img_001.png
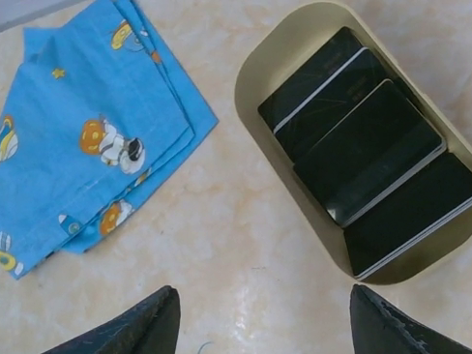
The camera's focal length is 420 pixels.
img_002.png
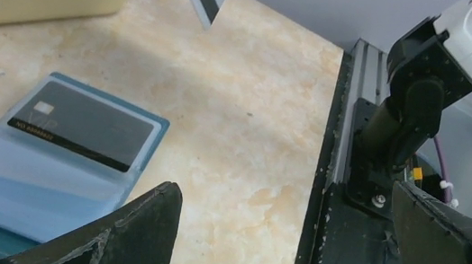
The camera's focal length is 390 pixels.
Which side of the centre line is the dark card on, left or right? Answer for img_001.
right
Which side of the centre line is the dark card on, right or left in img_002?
left
